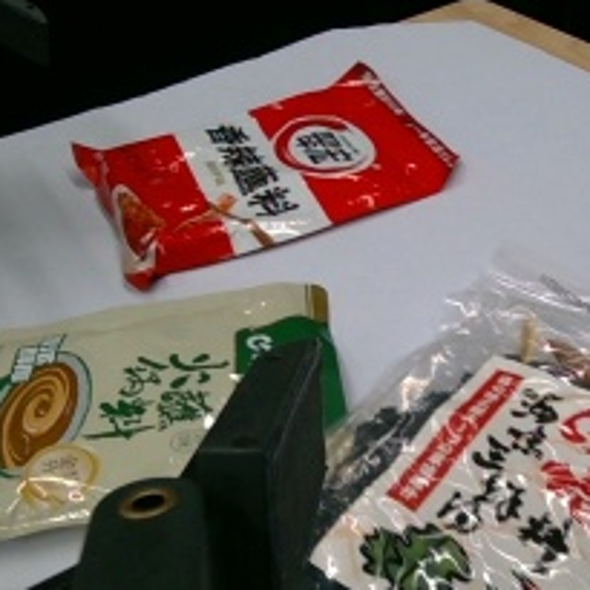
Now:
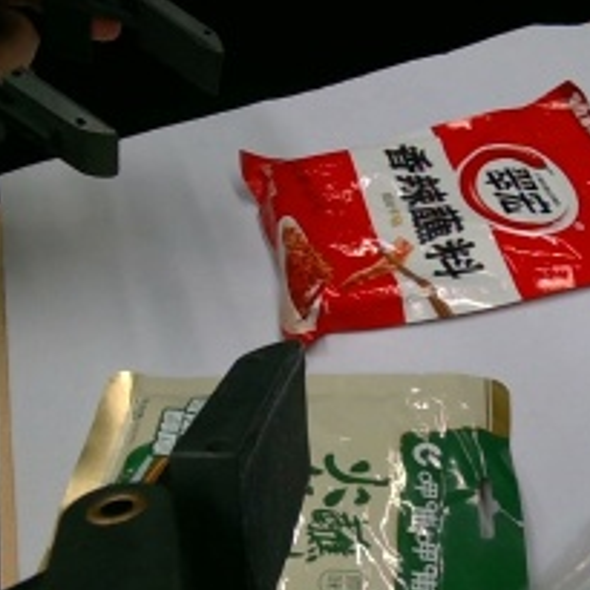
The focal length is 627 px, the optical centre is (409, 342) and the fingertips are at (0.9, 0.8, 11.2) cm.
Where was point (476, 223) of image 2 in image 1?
[289, 174]
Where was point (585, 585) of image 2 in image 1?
[389, 397]
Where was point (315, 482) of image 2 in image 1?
[161, 374]
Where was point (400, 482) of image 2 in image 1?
[236, 363]
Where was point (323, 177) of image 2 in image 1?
[151, 154]
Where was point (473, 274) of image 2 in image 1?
[290, 212]
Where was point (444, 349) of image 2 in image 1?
[268, 267]
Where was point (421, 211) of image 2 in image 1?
[241, 171]
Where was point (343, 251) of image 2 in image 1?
[174, 207]
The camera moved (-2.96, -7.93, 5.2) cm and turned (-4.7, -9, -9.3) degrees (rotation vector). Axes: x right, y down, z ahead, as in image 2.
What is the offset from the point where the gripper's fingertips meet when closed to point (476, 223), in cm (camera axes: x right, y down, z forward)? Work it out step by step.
In image 1: (289, 174)
Lens distortion: small
With the camera's turn undone = (289, 174) rotated by (4.7, 9, 9.3) degrees = (420, 111)
Disparity in y = 111 - 223 = -112 px
Pixels from centre = 111 - 342 = -231 px
Depth = (focal length · move down - pixels from centre · move ahead) / disparity = (627 · (-7.93) - (-231) · 5.2) / (-112) = (-4972.11 - (-1201.2)) / (-112) = -3770.91 / (-112) = 33.7 cm
Right of the camera = (x - centre x) · depth / focal length = (476 - 409) · 33.7 / 627 = 3.6 cm
Down from the camera = (y - centre y) · depth / focal length = (223 - 342) · 33.7 / 627 = -6.4 cm
From the fingertips = (right, down, depth) - fingertips = (3.6, -6.4, 33.7) - (0.9, 0.8, 11.2) = (2.7, -7.2, 22.5) cm
Between the fingers? no
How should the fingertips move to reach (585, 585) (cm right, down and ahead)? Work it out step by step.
In image 1: (389, 397)
Lens distortion: small
With the camera's turn undone = (389, 397) rotated by (4.7, 9, 9.3) degrees = (483, 350)
Disparity in y = 350 - 585 = -235 px
Pixels from centre = 350 - 342 = 8 px
Depth = (focal length · move down - pixels from centre · move ahead) / disparity = (627 · (-7.93) - 8 · 5.2) / (-235) = (-4972.11 - 41.6) / (-235) = -5013.71 / (-235) = 21.3 cm
Right of the camera = (x - centre x) · depth / focal length = (585 - 409) · 21.3 / 627 = 6.0 cm
Down from the camera = (y - centre y) · depth / focal length = (585 - 342) · 21.3 / 627 = 8.3 cm
From the fingertips = (right, down, depth) - fingertips = (6.0, 8.3, 21.3) - (0.9, 0.8, 11.2) = (5.1, 7.5, 10.1) cm
Between the fingers? no
